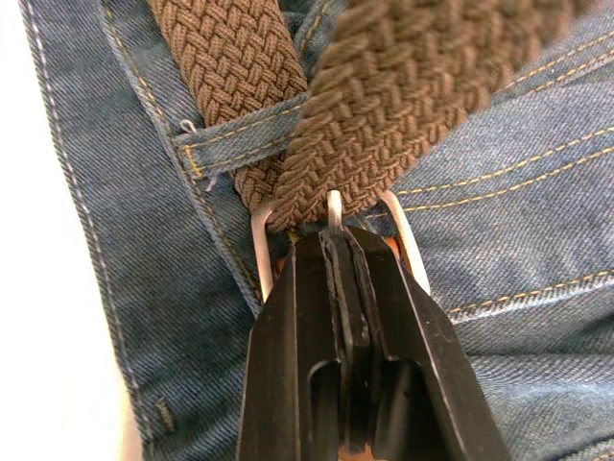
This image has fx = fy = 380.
The point at (134, 274) lies at roughly 10.4 cm from the camera.
Between the point at (387, 306) and the point at (509, 189), the nearer to the camera turns out to be the point at (387, 306).
Ranking the point at (514, 198) and the point at (299, 303) by depth, the farther comes out as the point at (514, 198).
The depth of the point at (18, 34) is 12.9 cm.
